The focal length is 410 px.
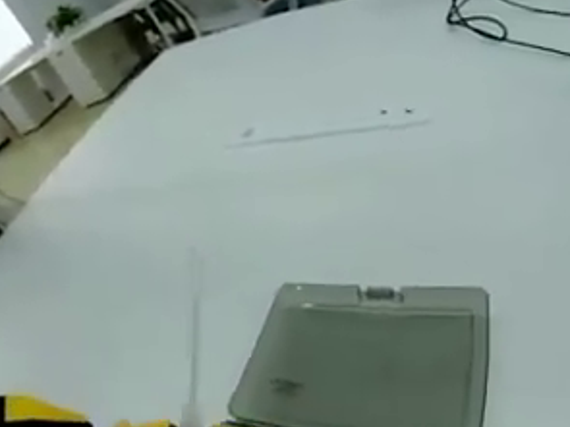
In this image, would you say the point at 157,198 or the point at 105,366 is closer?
the point at 105,366

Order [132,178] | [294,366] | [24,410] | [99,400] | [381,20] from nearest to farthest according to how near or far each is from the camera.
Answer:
[24,410] < [294,366] < [99,400] < [132,178] < [381,20]

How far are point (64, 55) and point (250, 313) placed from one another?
3.844 metres

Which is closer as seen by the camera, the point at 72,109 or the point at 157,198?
the point at 157,198

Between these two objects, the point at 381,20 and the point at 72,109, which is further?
the point at 72,109

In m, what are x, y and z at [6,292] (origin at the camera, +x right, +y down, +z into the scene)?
(-0.414, 0.117, 0.503)

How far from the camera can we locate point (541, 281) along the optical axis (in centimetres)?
27.7

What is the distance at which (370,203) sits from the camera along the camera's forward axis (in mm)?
402

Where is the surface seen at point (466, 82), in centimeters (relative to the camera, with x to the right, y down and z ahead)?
(25.5, -17.8, 50.2)

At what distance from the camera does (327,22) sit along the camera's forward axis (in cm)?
83.7

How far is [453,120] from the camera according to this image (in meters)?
0.453

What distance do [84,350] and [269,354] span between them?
0.221 metres

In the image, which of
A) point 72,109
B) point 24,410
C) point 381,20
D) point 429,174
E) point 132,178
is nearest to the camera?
point 24,410

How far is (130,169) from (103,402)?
1.371 ft

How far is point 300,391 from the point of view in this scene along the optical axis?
0.837 feet

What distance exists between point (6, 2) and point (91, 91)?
2.584 metres

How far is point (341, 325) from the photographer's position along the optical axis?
289 mm

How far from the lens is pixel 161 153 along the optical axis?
2.092 feet

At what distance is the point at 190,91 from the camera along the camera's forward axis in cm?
80.2

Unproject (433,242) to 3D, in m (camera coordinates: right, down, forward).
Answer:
(0.132, 0.023, 0.343)

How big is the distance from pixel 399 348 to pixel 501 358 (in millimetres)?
80

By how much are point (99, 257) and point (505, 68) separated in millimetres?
619

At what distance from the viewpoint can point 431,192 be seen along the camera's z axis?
15.17 inches
